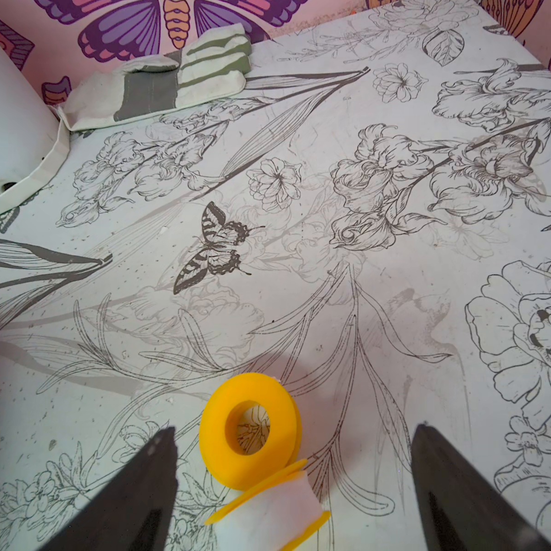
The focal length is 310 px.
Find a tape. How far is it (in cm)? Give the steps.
Location: (239, 469)
Edge pixels: (202, 456), (294, 400)
Apparent span = sqrt((294 - 202)**2 + (456 - 400)**2) = 108 px
True span ~ 5.9 cm
Distance = focal length * true span / apparent span = 310 * 5.9 / 108 = 16.9 cm
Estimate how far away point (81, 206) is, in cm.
32.6
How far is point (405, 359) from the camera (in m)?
0.208
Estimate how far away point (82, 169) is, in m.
0.354
